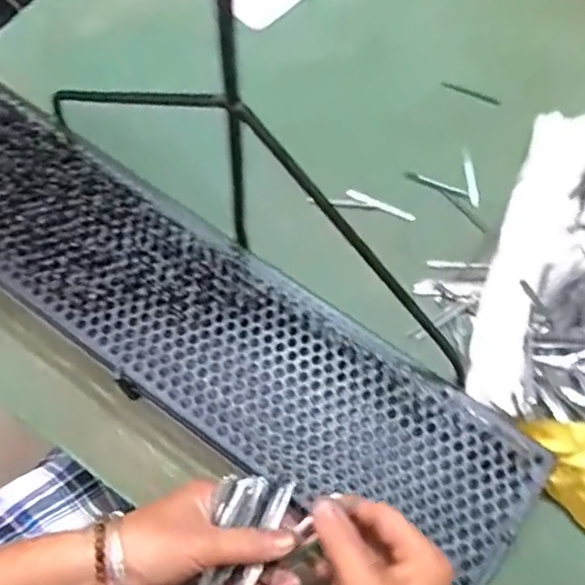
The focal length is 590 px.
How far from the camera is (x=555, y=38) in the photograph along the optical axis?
2.454 ft

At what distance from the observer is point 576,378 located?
50.7 cm

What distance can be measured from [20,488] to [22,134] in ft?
1.04

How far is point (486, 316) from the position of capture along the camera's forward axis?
0.54m

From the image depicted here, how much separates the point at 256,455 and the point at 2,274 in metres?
0.25

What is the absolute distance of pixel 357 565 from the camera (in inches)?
12.70

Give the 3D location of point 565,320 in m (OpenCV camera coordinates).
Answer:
(0.246, 0.028, 0.538)

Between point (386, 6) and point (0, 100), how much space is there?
44.3 cm

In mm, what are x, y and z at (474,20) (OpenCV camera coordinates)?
(213, -314, 745)

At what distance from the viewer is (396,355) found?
458 millimetres

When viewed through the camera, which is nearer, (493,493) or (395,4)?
(493,493)

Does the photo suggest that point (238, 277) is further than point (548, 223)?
No

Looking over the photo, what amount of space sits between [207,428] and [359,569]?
0.519 ft

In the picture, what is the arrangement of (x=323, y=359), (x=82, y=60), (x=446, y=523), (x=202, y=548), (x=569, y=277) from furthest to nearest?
(x=82, y=60) → (x=569, y=277) → (x=323, y=359) → (x=446, y=523) → (x=202, y=548)

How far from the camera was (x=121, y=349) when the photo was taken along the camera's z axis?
1.481 ft

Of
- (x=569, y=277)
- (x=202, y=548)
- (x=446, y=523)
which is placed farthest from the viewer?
(x=569, y=277)

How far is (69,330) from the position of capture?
0.46 m

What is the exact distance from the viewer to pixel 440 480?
42.2 cm

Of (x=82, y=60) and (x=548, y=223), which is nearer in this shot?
(x=548, y=223)

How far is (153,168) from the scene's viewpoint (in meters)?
0.61

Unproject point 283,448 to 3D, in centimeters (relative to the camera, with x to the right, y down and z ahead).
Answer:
(-0.7, 11.6, 42.5)

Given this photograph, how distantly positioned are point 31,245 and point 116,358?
123 mm

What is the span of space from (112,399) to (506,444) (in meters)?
0.33
